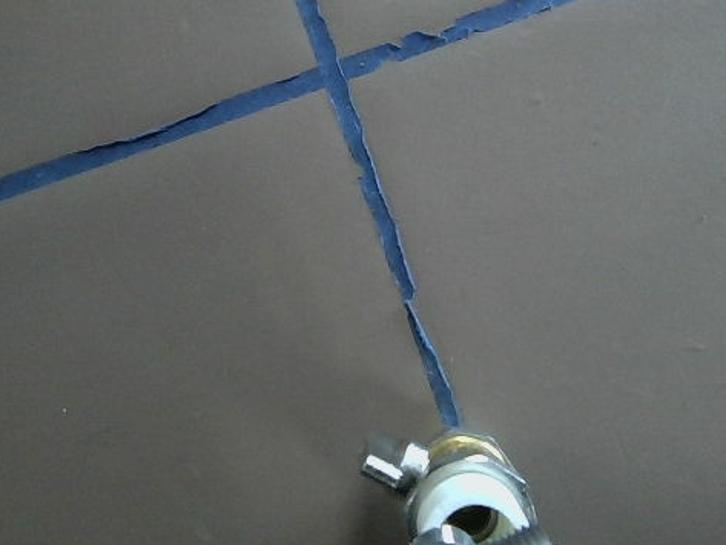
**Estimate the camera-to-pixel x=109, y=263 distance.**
31.5 cm

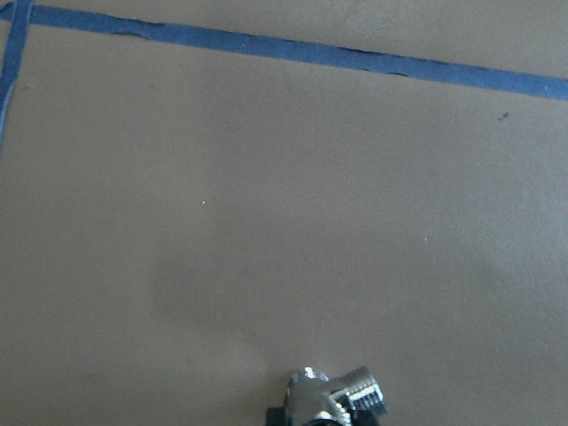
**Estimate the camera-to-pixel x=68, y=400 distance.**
19.5 cm

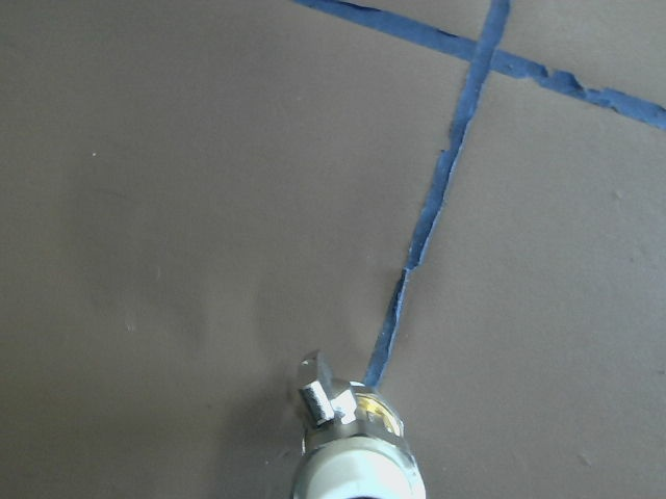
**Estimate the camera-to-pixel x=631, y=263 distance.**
22.9 cm

